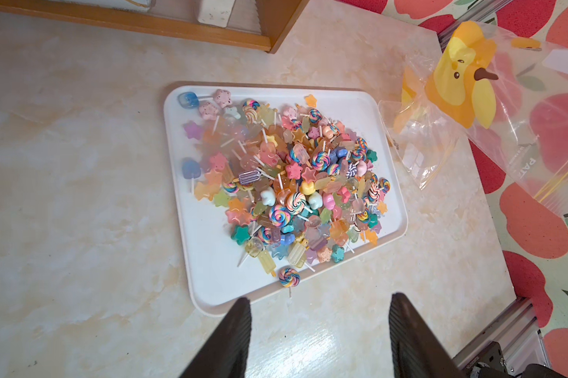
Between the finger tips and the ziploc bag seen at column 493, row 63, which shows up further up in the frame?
The ziploc bag seen at column 493, row 63 is further up in the frame.
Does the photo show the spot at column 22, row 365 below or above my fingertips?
In the photo, the spot at column 22, row 365 is below the fingertips.
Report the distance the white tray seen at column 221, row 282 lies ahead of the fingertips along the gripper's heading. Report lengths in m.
The forward distance from the fingertips along the gripper's axis to the white tray seen at column 221, row 282 is 0.156 m.
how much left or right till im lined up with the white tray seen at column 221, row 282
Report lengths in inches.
Lining my fingers up with the white tray seen at column 221, row 282 takes a sideways move of 4.5 in left.
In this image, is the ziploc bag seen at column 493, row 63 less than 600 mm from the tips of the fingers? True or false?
true
